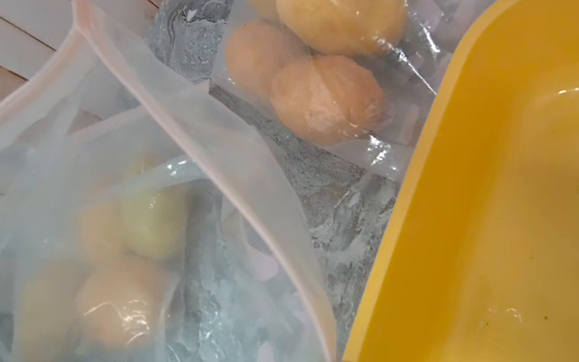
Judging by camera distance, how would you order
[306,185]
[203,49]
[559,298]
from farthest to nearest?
[203,49] → [306,185] → [559,298]

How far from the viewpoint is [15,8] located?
23.77 inches

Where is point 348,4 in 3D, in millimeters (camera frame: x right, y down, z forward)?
(40, -111, 282)

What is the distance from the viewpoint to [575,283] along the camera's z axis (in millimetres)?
200

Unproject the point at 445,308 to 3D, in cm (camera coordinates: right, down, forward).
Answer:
(8.2, 6.2, 22.6)

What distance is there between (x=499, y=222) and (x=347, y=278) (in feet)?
0.343

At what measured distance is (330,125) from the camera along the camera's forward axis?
0.292m

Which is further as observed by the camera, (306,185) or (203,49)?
(203,49)

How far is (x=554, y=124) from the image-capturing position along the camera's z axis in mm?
227

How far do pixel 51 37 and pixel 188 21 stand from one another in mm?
206

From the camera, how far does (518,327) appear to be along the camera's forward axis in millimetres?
211

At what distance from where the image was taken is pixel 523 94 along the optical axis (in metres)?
0.226

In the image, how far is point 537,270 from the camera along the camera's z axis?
0.213 metres

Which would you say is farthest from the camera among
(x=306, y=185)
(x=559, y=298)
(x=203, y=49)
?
(x=203, y=49)

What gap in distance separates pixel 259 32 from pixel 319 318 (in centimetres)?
29.3

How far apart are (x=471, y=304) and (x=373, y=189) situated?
3.92 inches

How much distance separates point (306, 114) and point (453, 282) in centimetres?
14.1

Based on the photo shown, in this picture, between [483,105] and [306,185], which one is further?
[306,185]

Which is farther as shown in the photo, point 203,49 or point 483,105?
point 203,49

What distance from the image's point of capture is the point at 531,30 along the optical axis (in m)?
0.202

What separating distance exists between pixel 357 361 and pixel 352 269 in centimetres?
10.4

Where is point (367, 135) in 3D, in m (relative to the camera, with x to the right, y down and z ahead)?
(0.059, -0.032, 0.317)

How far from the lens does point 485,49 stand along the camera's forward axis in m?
0.204
